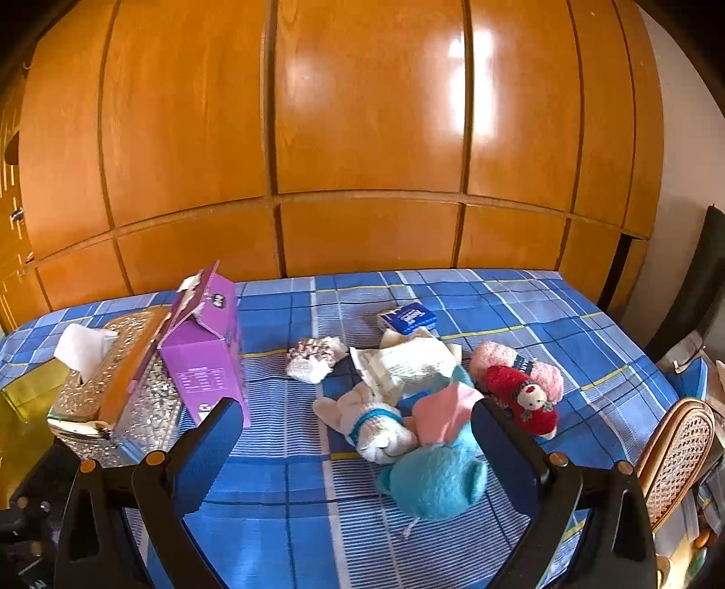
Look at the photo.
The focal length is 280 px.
* **the point at (301, 129) farther than the point at (419, 382) by (inches):** 4.7
* **depth at the red plush at (521, 399) (inches):** 9.8
* **camera depth of the small blue tissue pack at (410, 317) (inches):** 15.4
* **pixel of the pink cloth:** (444, 408)
